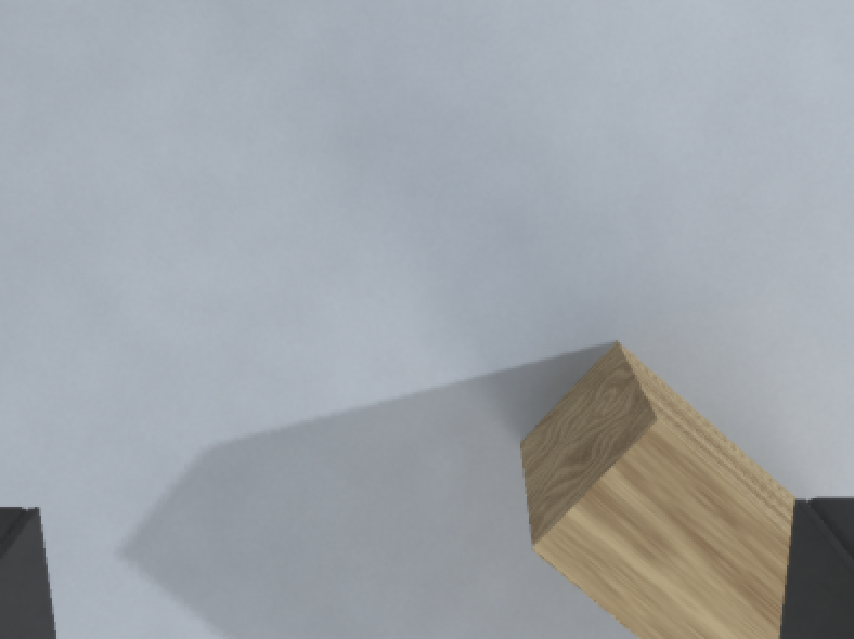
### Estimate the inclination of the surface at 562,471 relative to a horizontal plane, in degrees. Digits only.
90

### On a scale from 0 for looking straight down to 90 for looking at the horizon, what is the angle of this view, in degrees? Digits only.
12

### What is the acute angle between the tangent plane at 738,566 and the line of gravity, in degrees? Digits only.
90

